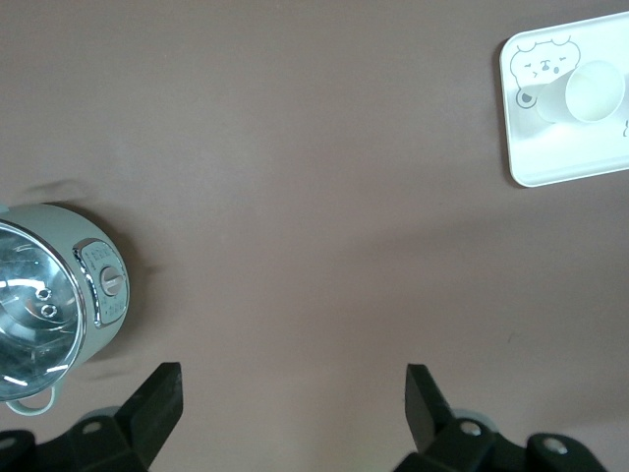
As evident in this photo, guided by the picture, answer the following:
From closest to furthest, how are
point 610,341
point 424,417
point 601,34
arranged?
point 424,417, point 601,34, point 610,341

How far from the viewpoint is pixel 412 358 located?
0.630m

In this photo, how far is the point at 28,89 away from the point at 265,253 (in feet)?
1.372

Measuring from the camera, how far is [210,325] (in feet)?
2.021

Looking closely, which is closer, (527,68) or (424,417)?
(424,417)

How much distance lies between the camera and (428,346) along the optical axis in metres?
0.627

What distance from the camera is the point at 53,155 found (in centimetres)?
56.6

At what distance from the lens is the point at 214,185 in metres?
0.577

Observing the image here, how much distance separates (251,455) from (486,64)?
736mm

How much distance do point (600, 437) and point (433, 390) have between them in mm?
762

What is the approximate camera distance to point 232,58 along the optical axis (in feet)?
1.793

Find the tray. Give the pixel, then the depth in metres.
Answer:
(550, 162), 0.576 metres

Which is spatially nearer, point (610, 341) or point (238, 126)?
point (238, 126)

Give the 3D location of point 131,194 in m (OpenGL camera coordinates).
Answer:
(-0.284, 0.070, -0.578)

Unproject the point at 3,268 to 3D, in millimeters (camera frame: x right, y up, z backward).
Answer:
(-440, -40, -529)

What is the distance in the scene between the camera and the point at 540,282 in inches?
24.06

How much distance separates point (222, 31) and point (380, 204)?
0.339 metres

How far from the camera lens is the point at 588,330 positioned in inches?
24.68
